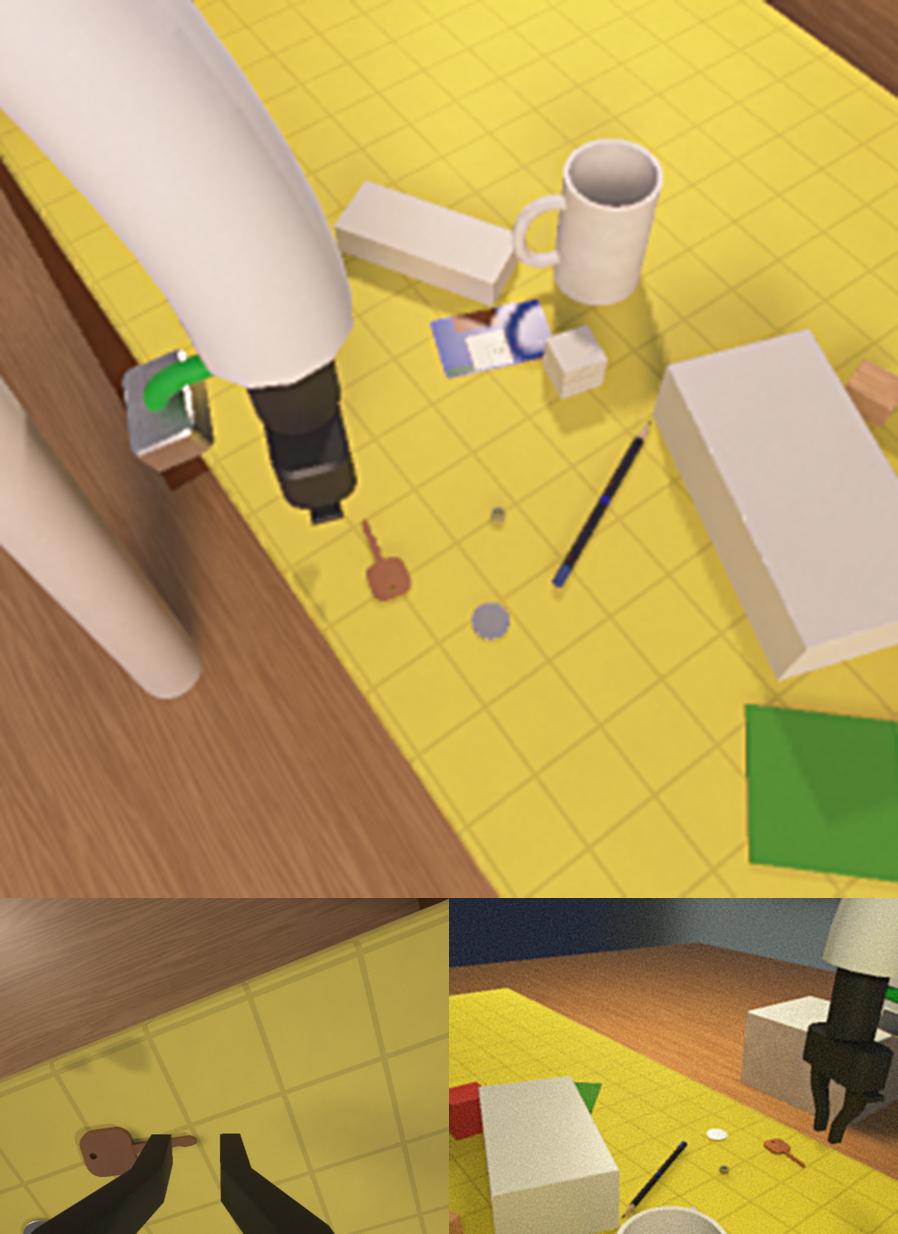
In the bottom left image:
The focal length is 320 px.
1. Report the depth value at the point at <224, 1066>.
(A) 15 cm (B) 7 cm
(A) 15 cm
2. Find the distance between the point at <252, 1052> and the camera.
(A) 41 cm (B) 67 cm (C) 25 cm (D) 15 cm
(D) 15 cm
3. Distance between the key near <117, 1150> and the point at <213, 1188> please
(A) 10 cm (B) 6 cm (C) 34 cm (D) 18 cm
(B) 6 cm
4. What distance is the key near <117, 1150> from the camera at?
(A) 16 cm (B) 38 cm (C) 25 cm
(A) 16 cm
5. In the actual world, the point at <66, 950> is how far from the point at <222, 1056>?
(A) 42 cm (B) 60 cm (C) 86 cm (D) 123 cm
(C) 86 cm
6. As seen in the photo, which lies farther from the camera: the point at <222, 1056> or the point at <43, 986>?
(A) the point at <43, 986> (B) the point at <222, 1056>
(A) the point at <43, 986>
